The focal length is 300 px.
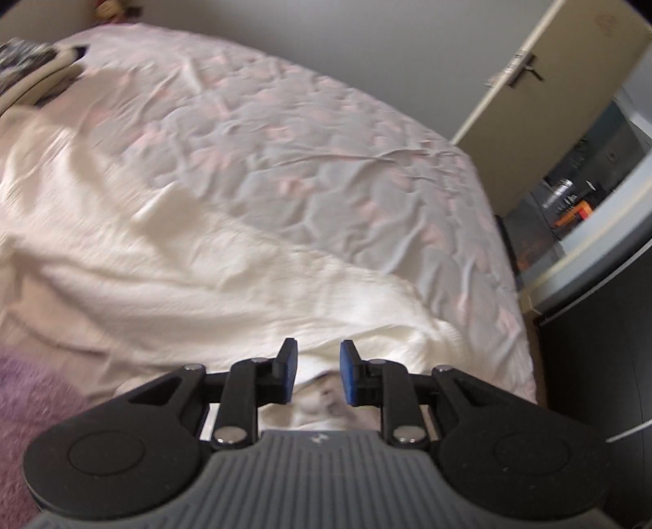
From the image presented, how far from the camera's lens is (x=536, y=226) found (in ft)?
8.103

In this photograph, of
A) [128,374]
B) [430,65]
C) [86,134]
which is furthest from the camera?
[430,65]

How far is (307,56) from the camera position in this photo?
148.1 cm

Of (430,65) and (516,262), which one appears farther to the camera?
(516,262)

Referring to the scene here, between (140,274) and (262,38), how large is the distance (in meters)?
1.808

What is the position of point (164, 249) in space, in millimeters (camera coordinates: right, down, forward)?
(-206, -32, 361)

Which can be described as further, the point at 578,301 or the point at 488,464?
the point at 578,301

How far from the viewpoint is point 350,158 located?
0.636 metres

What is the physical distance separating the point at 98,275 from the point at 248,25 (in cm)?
185.0

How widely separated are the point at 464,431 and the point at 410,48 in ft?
6.180

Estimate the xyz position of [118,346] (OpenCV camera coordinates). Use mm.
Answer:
(-222, 80, 272)

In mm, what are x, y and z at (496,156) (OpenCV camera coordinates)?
(1099, -733, 1576)

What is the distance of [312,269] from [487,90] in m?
1.677

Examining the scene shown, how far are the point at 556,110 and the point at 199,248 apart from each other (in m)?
2.028

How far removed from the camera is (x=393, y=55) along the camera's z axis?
54.41 inches

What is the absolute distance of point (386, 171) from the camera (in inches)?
26.40

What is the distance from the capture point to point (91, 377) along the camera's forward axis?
24.0cm

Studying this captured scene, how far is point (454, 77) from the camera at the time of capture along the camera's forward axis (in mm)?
1353

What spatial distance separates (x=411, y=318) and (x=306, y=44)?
1762 millimetres

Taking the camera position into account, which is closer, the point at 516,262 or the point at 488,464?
the point at 488,464

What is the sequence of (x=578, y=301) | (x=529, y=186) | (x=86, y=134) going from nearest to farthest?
1. (x=86, y=134)
2. (x=578, y=301)
3. (x=529, y=186)

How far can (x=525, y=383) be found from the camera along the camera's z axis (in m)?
0.488

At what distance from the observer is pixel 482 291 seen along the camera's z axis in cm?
58.1
